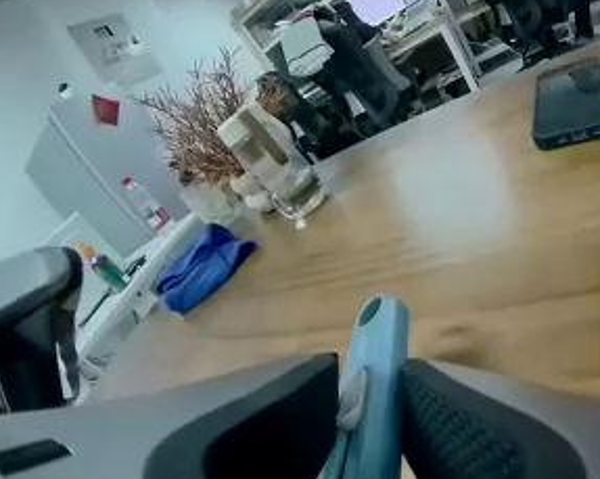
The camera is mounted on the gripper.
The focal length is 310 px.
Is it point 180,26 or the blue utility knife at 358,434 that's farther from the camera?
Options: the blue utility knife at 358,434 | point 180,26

point 180,26

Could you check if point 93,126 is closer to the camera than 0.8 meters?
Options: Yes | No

No

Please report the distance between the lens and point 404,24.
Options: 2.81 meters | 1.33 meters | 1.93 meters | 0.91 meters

1.93 meters

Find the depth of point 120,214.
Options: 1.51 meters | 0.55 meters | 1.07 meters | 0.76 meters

1.51 meters

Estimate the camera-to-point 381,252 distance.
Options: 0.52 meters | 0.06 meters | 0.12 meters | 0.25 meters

0.25 meters

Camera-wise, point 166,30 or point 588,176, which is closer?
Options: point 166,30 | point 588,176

point 588,176

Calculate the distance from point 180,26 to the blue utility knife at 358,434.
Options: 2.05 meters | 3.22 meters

3.22 meters

